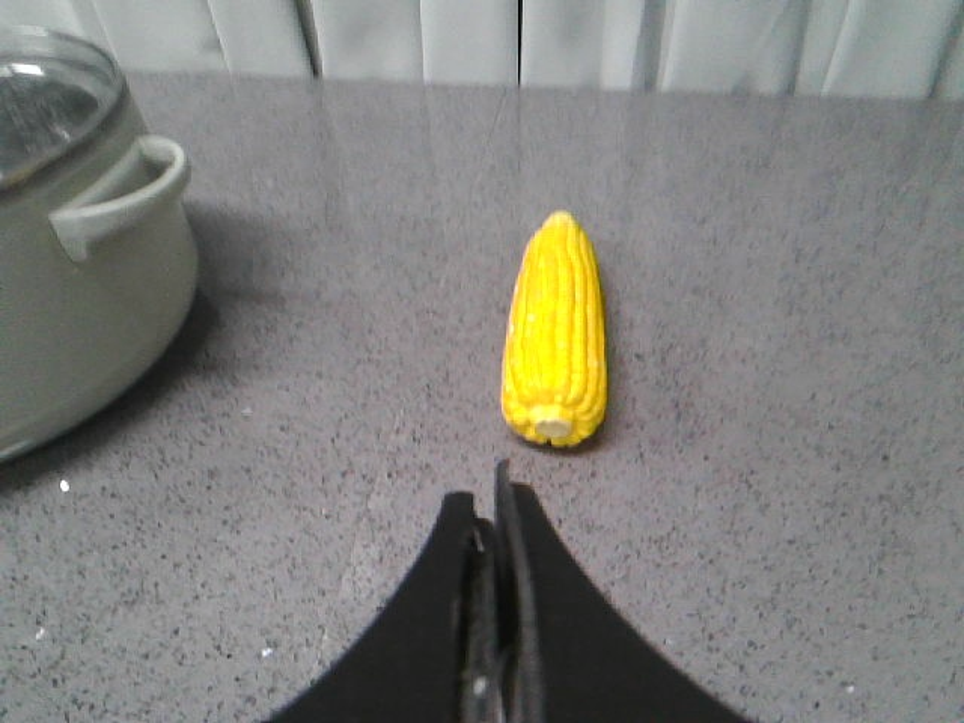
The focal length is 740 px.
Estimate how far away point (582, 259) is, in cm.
41.8
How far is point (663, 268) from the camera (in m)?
0.475
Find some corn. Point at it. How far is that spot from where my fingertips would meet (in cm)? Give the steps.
Where the fingertips would meet: pixel (496, 547), depth ≈ 11.7 cm
Corn: pixel (553, 360), depth ≈ 35.1 cm
Ahead = object depth - fingertip depth = 35.1 - 11.7 = 23.4 cm
Right of the fingertips ≈ 3.3 cm
Down from the fingertips ≈ -2.4 cm
Straight-line distance = √(ahead² + right² + down²) = √(23.4² + 3.3² + (-2.4)²) = 23.8 cm
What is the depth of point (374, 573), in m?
0.320
